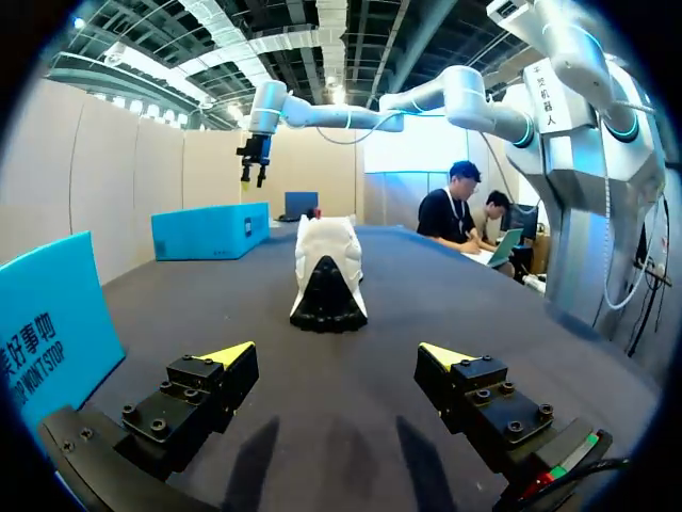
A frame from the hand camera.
The scene depth at the spot at pixel x=178, y=197 is two hundred seven centimetres.
The vector from the spot at pixel x=178, y=197 to the spot at pixel x=173, y=324 has a length of two hundred sixty-one centimetres.
Looking through the camera, the spot at pixel x=325, y=429 is about twelve centimetres away.
A string stretched from the spot at pixel x=291, y=357 to the spot at pixel x=325, y=429 would measure nine centimetres.
The spot at pixel x=417, y=204 lies at roughly two hundred twenty-seven centimetres from the camera.
Looking through the camera, the spot at pixel x=291, y=357 is about twenty centimetres away.
The distance between the lens and the spot at pixel x=173, y=324 is twenty-three centimetres.
